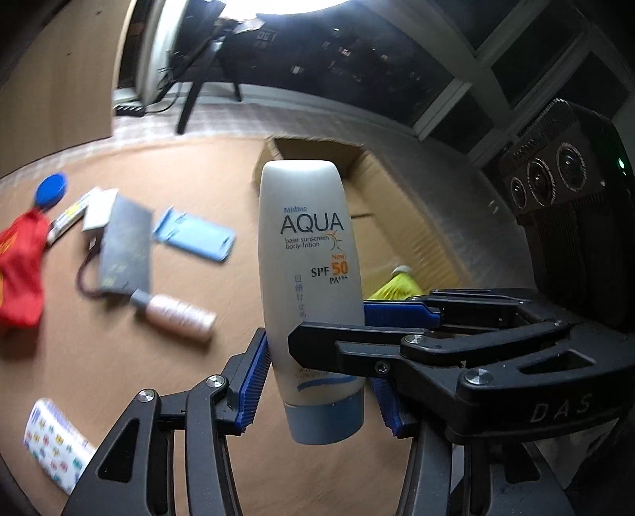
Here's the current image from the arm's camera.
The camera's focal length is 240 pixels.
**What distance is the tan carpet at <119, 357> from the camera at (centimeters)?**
I'd estimate 13 cm.

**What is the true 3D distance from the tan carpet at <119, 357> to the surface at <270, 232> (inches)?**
Best guess: 6 in.

